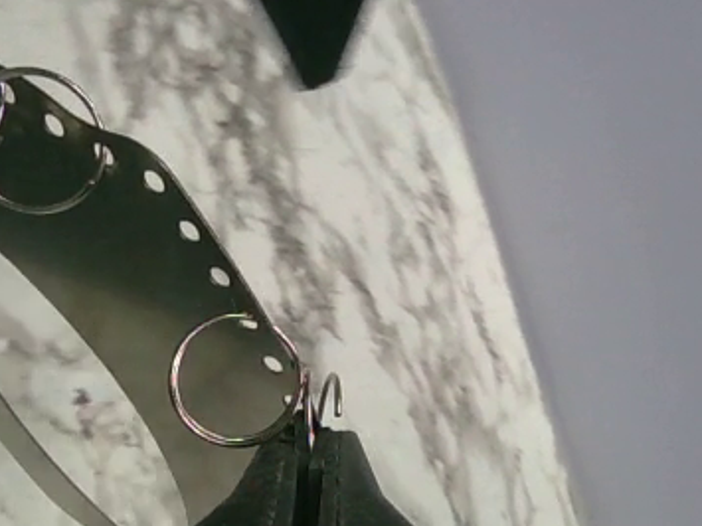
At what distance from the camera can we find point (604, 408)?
2.421ft

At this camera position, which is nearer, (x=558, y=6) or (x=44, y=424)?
(x=44, y=424)

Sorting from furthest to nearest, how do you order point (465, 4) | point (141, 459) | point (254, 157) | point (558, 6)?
point (465, 4) > point (558, 6) > point (254, 157) > point (141, 459)

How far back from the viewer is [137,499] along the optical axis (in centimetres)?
37.7

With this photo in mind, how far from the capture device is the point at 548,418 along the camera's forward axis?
75.3 cm

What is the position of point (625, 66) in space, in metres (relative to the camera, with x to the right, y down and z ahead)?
(0.248, -0.176, 0.717)

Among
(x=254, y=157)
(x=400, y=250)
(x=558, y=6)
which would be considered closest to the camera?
(x=254, y=157)

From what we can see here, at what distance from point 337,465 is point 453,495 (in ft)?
1.642

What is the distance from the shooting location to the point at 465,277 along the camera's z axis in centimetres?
71.3

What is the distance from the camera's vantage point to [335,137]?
62.5 cm

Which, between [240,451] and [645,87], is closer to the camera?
[240,451]

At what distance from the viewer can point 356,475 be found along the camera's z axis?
4.34 inches

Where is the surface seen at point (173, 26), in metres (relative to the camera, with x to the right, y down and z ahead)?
(-0.116, -0.153, 0.523)

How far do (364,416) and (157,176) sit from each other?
1.382ft

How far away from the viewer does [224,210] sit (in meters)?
0.499

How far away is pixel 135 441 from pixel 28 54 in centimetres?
21.4

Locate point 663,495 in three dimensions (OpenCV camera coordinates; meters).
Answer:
(0.293, 0.217, 0.705)

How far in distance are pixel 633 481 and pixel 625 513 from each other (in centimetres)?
3.4

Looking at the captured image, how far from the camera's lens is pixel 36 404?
0.355 m

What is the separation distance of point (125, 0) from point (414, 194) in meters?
0.294

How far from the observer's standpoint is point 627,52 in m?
0.715

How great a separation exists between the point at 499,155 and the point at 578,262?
0.446 feet

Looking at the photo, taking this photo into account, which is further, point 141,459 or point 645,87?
point 645,87
